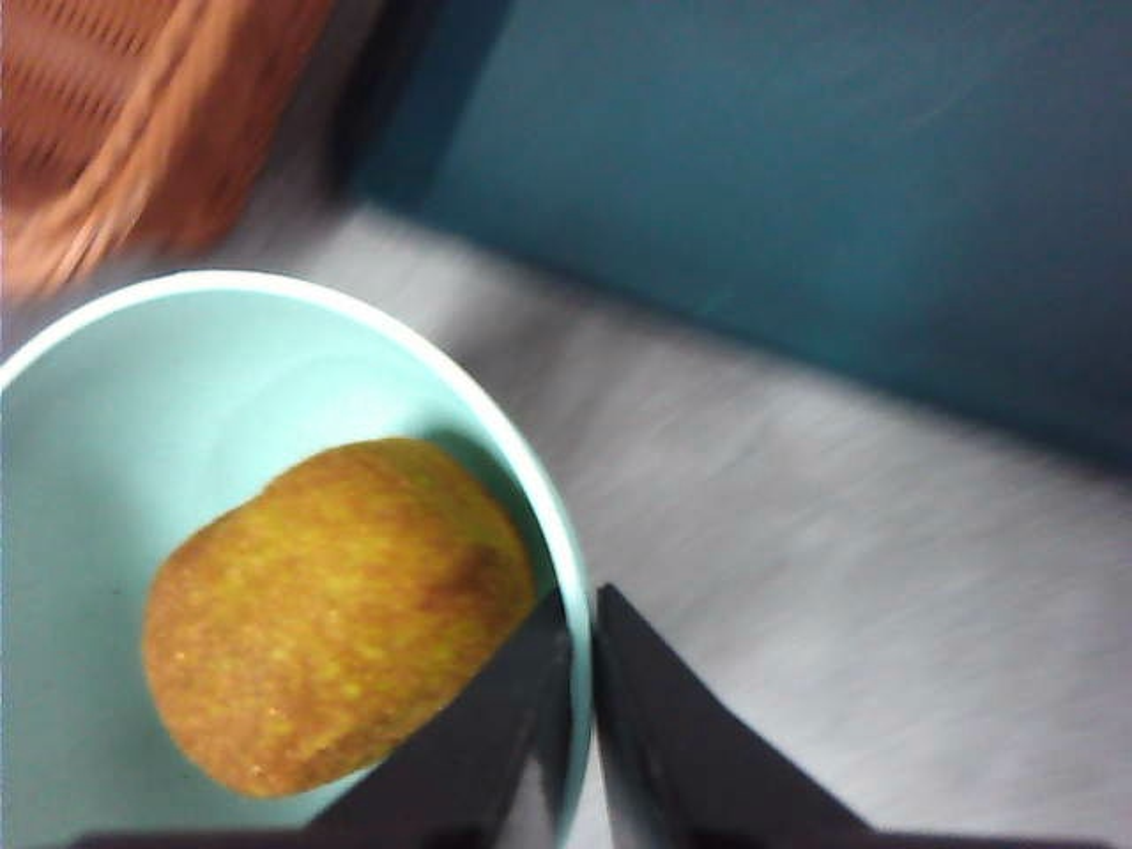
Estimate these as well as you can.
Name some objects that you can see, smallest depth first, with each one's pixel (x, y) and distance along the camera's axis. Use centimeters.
1. orange brown sponge: [301, 634], 11.2 cm
2. orange plastic basket: [124, 124], 18.1 cm

